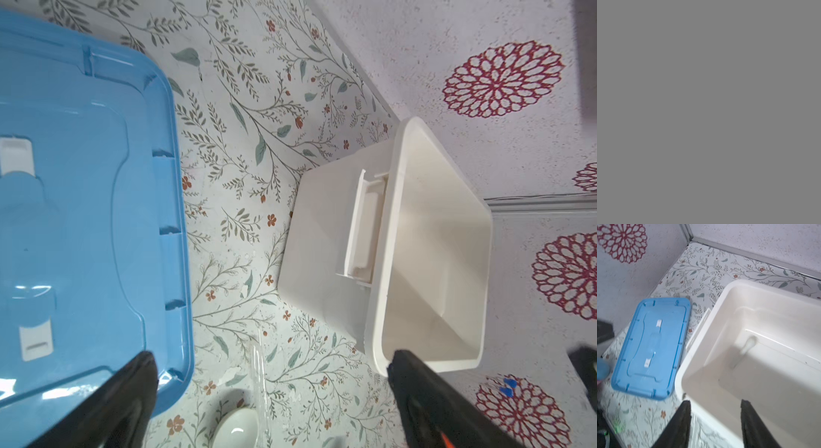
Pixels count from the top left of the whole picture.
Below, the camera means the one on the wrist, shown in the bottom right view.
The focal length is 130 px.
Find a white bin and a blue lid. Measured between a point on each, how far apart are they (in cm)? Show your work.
White bin: pixel (702, 351), depth ≈ 24.9 cm
Blue lid: pixel (651, 348), depth ≈ 46.3 cm
Difference across the image ≈ 20.2 cm
Depth difference = 46.3 − 24.9 = 21.4 cm
Total distance = √(difference across the image² + depth difference²) = √(20.2² + 21.4²) = 29.4 cm
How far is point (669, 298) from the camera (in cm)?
50.6
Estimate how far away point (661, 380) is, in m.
0.416
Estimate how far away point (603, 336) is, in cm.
19.0
